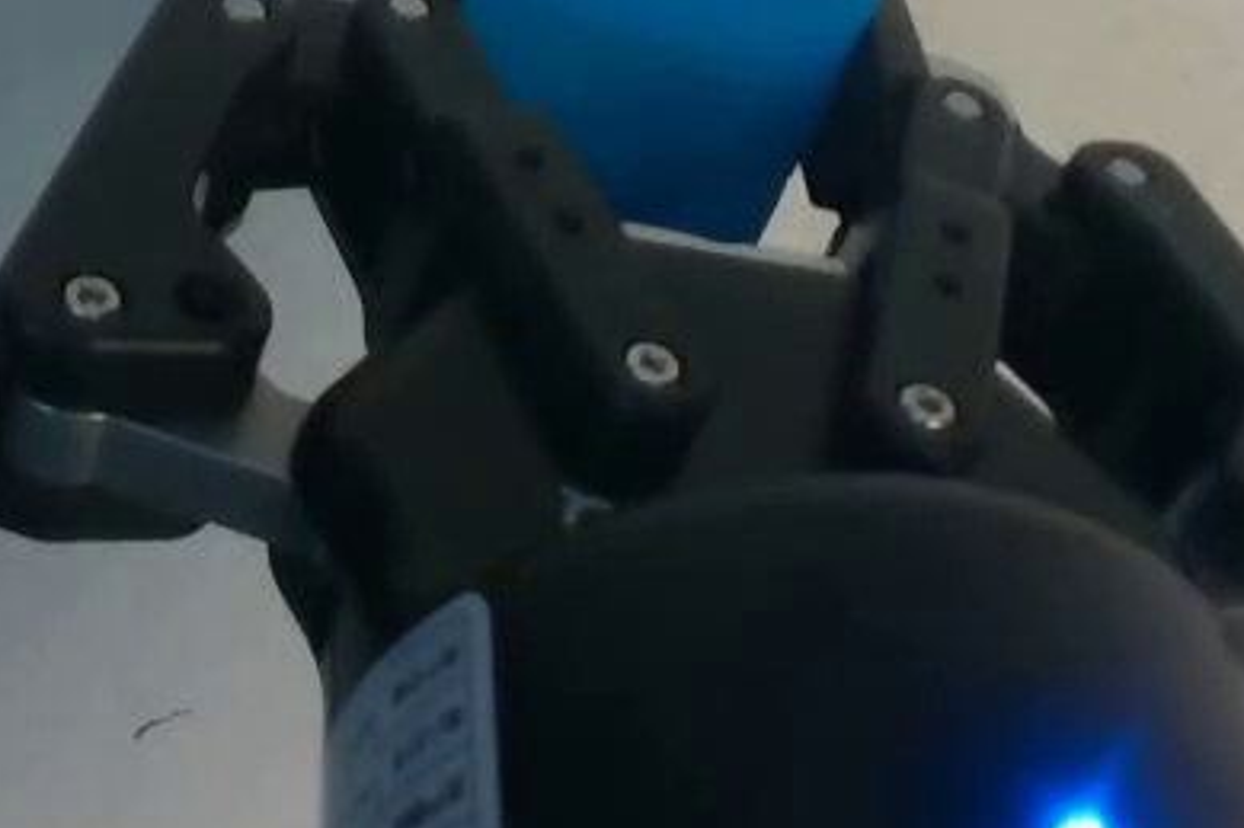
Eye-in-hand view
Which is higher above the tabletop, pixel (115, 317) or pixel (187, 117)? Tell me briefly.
Pixel (115, 317) is higher.
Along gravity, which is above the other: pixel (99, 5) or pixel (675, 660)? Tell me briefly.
Pixel (675, 660) is higher.
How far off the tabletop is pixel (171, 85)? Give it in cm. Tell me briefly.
Its height is 14.5cm.
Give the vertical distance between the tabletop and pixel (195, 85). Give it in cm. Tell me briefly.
Its height is 14.5cm.
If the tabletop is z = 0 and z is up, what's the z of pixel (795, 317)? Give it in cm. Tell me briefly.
It's 17.7cm up.
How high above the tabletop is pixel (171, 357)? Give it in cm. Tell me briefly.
Its height is 18.3cm.
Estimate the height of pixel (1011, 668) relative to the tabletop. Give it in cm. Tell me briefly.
It's 22.7cm up.
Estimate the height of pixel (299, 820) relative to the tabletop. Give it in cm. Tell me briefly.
It's 0.0cm up.
